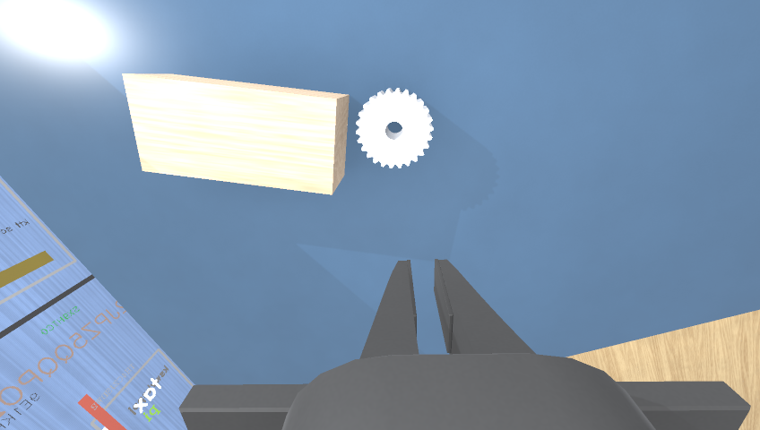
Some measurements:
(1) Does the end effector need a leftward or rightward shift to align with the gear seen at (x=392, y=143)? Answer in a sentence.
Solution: Pretty sure it's left.
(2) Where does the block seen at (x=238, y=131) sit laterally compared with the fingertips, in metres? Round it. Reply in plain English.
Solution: Roughly 0.09 metres to the left for the block seen at (x=238, y=131).
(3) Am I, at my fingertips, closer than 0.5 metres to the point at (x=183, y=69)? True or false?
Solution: true
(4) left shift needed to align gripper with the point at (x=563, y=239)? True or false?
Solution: false
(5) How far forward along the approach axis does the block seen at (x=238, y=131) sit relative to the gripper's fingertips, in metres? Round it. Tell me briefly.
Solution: About 0.06 metres, forward only.
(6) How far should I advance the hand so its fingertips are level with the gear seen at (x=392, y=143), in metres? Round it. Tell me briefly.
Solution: 0.08 metres forward.
